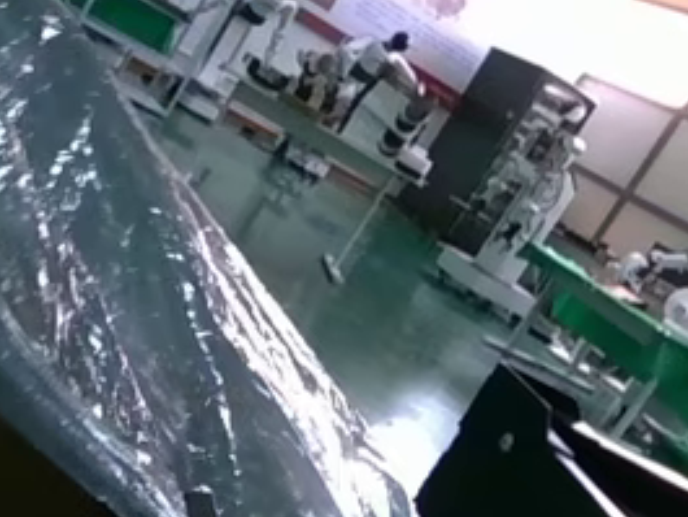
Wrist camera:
Input: Depth to the spot at pixel (284, 11), please. [meters] Roughly is fine. Digits only.
Output: 7.1
Input: distance camera the spot at pixel (504, 170)
[meters] Roughly is fine. Digits only.
Output: 7.3
Input: Distance of the spot at pixel (208, 102) from the lens (meters)? Roughly is fine. Digits only.
Output: 7.1
Input: Give an estimate of the distance between the spot at pixel (427, 419) and the spot at pixel (668, 268). [meters] Roughly is fine. Digits only.
Output: 2.9
Input: What's the z-distance of the spot at pixel (629, 24) from the camera (meters)? Roughly is fine. Digits only.
Output: 8.5
Input: How far does the spot at pixel (284, 11) sit from the spot at pixel (504, 170) (meters)? Roughly is fine. Digits only.
Output: 1.9
